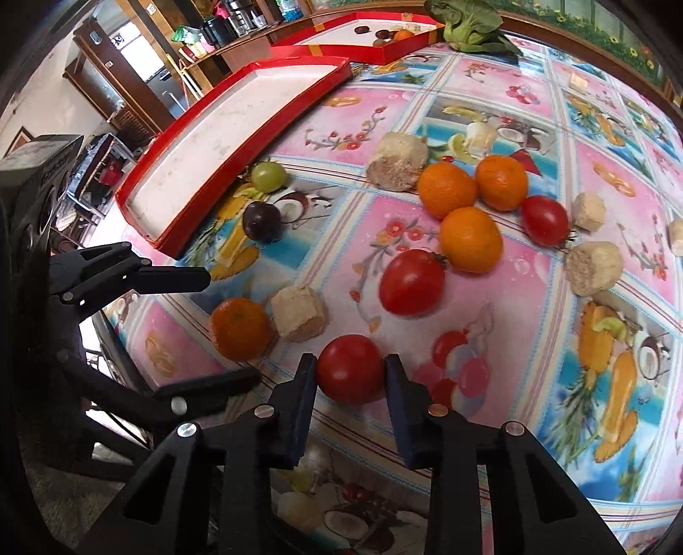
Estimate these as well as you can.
For this image, determine the depth of the empty red tray seen at column 205, row 141. No need to be exact.
0.25 meters
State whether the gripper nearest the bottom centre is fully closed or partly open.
Partly open, around a red round item.
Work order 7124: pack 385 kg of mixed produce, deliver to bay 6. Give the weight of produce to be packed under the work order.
385 kg
what is distance of the green fruit seen at column 268, row 176 to the camera
No need to be exact.
0.18 meters
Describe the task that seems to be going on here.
A gripper seems to be picking up produce from a table, perhaps to sort it into trays.
What's the depth of the beige chunk seen at column 299, row 314 in this frame? No need to be exact.
0.13 meters
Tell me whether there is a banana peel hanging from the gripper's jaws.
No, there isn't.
how about the point at column 465, row 427, is it farther than 0.03 meters from the camera
yes
